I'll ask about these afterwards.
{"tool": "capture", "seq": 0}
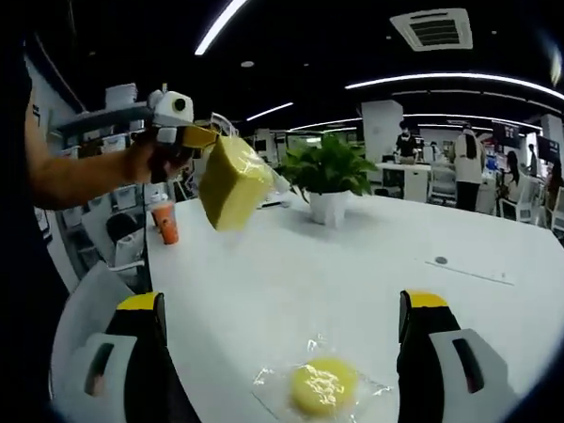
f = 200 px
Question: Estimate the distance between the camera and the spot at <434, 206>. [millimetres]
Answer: 791

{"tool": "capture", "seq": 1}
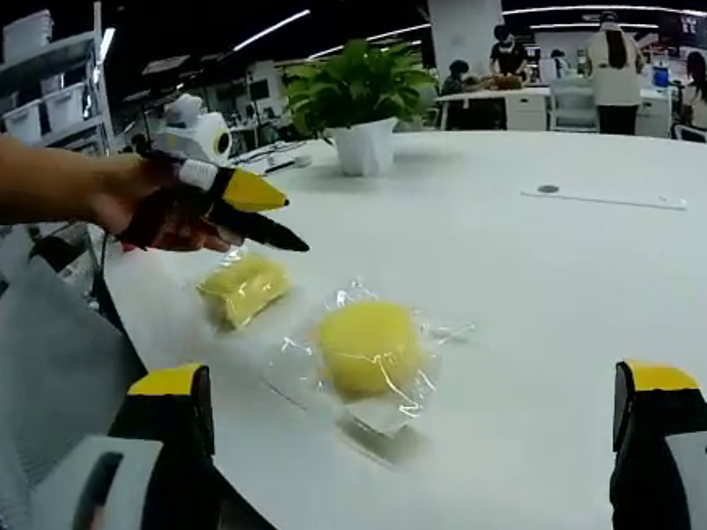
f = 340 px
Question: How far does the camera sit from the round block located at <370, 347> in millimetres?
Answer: 246

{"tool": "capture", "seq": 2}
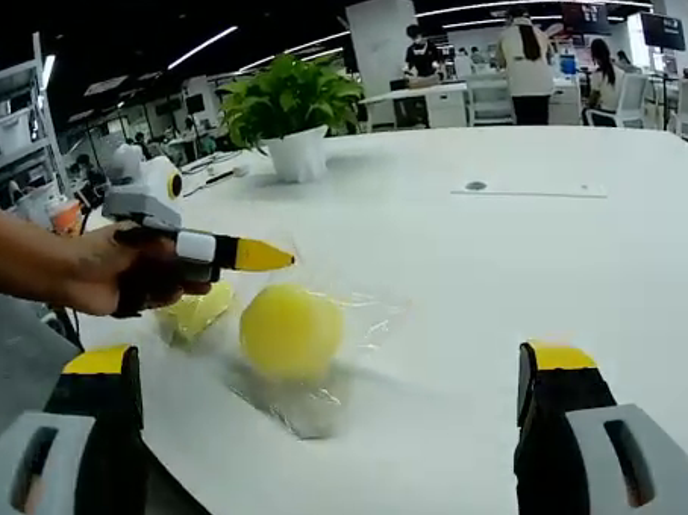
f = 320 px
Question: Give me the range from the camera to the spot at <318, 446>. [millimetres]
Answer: 210

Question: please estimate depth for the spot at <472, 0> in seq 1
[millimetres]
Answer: 4112

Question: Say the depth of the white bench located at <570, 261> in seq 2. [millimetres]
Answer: 309

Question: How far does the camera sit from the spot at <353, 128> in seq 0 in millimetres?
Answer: 5345

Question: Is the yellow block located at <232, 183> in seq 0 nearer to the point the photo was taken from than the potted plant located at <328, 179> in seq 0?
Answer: Yes.

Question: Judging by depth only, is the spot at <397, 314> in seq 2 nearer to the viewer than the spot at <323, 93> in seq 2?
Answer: Yes.

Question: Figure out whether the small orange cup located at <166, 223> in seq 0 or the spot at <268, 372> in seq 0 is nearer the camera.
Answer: spot at <268, 372> in seq 0

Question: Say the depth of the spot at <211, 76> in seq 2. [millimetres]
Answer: 5033

